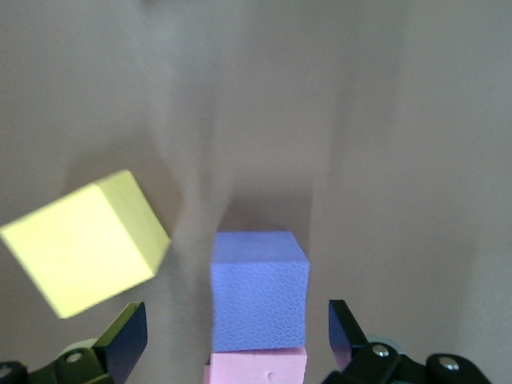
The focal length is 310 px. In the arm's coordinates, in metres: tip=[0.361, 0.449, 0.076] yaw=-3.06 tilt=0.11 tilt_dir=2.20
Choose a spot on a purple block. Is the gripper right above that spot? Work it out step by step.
Purple block: at (259, 290)
Spot straight below the gripper: (237, 284)
Offset right in the picture: about 0.014 m
Offset up in the picture: about -0.004 m
Picture right, in the arm's axes = (cos(yaw), sin(yaw)) = (cos(-3.06), sin(-3.06)) = (-0.997, -0.082)
Picture up, in the arm's axes = (-sin(yaw), cos(yaw)) = (0.082, -0.997)
Move = offset right * picture right + offset up * picture up = 0.014 * (-0.997, -0.082) + (-0.004) * (0.082, -0.997) = (-0.014, 0.003) m
Target = tip + move = (0.361, 0.449) + (-0.014, 0.003) = (0.347, 0.452) m
Length of the move = sqrt((-0.014)^2 + 0.003^2) = 0.014 m
Lined up (within 0.02 m)? 0.014 < 0.02, so yes
